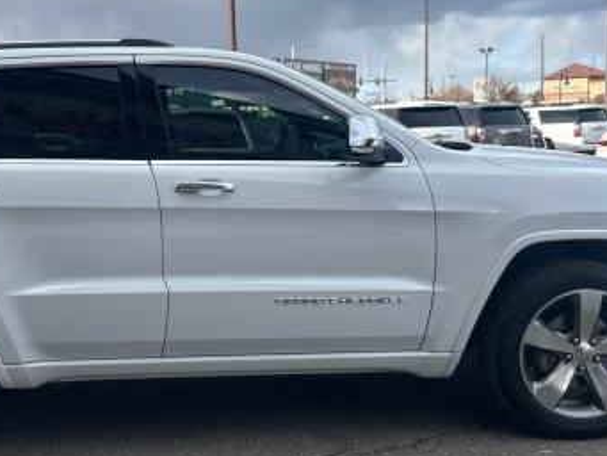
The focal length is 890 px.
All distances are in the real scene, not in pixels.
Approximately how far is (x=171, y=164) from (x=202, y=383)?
1.76 m

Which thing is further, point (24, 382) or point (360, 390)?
point (360, 390)

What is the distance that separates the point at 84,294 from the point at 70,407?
1.20 metres

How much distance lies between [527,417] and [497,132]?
13.8 meters

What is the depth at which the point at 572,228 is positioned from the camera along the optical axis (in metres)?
4.16

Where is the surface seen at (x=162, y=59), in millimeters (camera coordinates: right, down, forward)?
(-638, -765, 3990)

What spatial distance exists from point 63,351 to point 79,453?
0.55 meters

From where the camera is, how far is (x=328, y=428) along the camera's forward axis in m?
4.42

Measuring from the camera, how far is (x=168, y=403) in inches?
188

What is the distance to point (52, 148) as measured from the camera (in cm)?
381

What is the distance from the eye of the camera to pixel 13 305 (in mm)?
3704

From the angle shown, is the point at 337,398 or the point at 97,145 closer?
the point at 97,145

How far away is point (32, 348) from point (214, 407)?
1.26m

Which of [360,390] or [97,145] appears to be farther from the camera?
[360,390]

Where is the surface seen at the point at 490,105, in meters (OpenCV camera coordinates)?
(3.62, -2.39, 17.90)

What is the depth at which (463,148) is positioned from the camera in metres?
4.44

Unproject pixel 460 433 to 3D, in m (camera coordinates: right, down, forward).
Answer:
(0.74, 0.98, 4.37)

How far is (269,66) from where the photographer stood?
4045 mm

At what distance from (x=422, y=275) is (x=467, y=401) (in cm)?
115

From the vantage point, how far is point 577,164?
4.35m

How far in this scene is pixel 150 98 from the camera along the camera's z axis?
393 cm
